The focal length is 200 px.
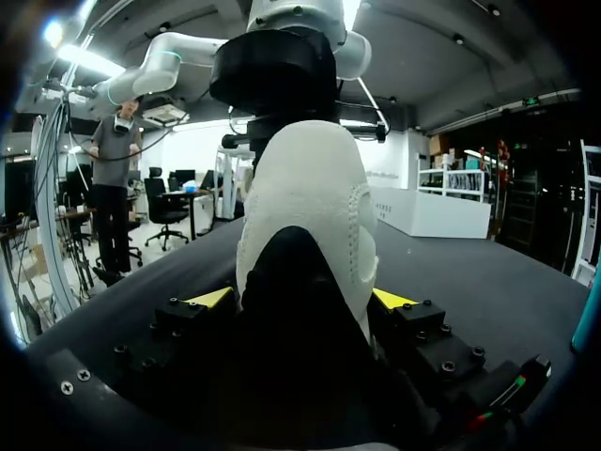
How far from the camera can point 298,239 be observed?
0.079m

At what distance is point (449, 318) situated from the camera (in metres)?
0.114

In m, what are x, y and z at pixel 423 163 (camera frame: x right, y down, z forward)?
(3.139, -1.526, 4.318)

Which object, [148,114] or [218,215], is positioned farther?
[148,114]

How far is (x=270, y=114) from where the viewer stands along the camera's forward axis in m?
0.137

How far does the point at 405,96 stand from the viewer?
3.587m

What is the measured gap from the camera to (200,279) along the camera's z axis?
0.169m

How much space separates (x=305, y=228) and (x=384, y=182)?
4.760 metres

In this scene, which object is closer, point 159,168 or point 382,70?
point 159,168

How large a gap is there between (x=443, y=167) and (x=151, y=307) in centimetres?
448.5

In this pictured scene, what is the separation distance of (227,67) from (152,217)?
2874 mm

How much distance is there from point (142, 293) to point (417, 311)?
0.198 metres

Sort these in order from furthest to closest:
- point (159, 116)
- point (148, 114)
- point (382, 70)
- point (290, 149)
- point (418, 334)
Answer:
point (159, 116), point (148, 114), point (382, 70), point (290, 149), point (418, 334)

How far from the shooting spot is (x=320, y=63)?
9.9 cm

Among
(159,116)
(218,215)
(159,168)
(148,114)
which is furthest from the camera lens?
(159,116)

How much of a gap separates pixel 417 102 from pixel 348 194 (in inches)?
216.08

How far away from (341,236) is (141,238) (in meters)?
3.658

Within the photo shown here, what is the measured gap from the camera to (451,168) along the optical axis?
3.133 m

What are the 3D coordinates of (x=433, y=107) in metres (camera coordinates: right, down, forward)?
(3.011, -2.620, 3.261)

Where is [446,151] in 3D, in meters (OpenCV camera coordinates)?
(3.371, -1.635, 3.532)

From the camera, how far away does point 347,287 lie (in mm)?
84

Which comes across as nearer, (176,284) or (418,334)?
(418,334)

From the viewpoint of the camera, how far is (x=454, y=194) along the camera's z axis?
9.911ft
